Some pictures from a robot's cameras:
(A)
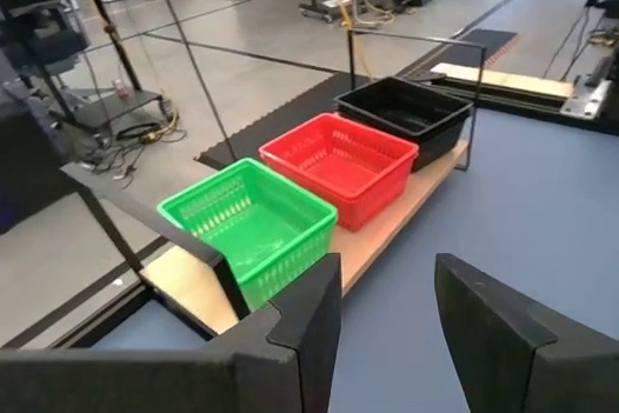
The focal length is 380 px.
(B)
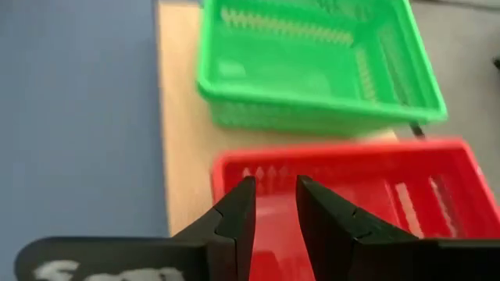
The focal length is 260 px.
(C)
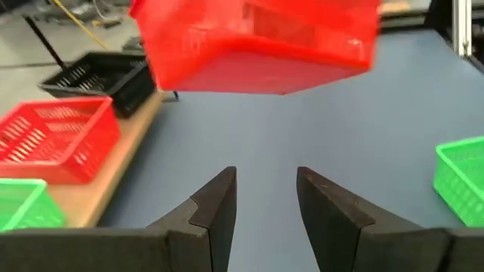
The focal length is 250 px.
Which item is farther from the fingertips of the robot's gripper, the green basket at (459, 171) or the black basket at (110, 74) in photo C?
The black basket.
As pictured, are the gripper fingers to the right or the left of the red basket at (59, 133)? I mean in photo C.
Right.
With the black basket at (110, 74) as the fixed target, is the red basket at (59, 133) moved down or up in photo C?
Up.
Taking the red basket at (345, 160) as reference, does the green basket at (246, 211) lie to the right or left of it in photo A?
Left.
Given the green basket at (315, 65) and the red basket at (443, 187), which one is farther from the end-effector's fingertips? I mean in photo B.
The green basket.
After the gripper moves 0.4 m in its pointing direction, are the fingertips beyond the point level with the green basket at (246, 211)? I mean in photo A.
Yes.
